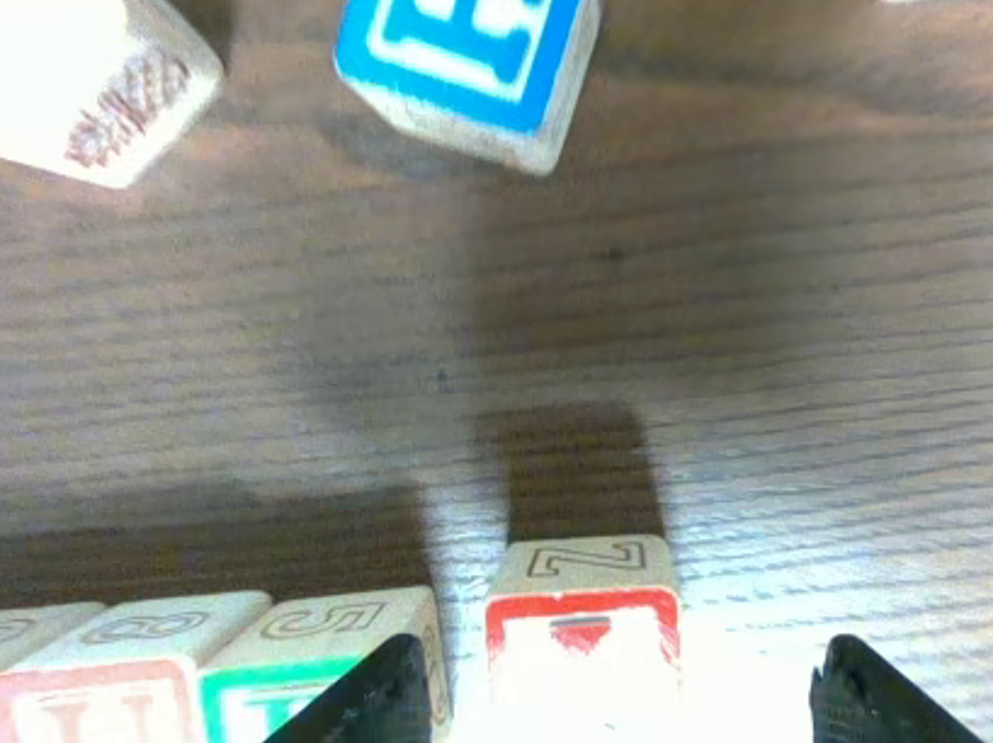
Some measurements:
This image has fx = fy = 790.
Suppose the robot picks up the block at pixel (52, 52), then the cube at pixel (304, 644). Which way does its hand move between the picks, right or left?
right
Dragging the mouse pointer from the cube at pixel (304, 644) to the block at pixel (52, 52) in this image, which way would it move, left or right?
left
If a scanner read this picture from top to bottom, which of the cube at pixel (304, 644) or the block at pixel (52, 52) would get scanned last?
the cube
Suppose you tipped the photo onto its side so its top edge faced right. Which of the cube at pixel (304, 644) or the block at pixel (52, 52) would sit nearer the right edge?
the block
